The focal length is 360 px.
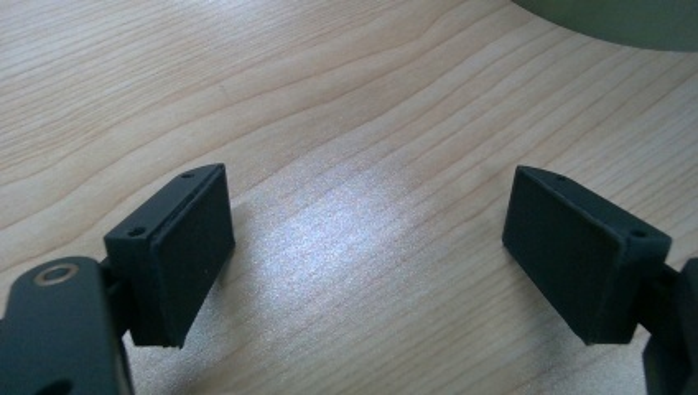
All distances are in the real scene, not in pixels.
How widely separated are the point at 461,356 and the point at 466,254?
2.7cm

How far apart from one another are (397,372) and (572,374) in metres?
0.045

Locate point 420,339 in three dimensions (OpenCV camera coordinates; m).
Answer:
(0.019, 0.037, 0.092)

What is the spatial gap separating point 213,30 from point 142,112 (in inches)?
1.67

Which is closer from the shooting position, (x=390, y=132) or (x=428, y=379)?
(x=428, y=379)

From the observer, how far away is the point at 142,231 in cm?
6.5

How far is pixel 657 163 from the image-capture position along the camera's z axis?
0.115 meters

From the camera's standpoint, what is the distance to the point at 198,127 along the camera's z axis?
117mm

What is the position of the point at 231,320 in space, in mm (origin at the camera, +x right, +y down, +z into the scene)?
(-30, 32, 93)

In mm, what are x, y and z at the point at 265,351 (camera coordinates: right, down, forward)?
(-21, 39, 91)

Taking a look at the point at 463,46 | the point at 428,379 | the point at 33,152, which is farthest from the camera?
the point at 463,46

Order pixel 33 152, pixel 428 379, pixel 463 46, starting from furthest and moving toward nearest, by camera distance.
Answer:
pixel 463 46, pixel 33 152, pixel 428 379

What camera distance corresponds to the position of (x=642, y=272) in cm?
6.3

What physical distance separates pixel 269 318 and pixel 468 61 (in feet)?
0.366

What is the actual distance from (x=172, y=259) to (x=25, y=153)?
8.5 cm

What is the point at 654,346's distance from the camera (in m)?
0.062

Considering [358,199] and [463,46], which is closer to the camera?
[358,199]

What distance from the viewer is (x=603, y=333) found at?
0.069 metres

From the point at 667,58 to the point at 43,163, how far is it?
0.221 m

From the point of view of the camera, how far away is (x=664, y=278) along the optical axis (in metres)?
0.065

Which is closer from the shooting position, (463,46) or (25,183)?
(25,183)

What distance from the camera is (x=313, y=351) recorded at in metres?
0.091

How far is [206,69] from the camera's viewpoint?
0.127m
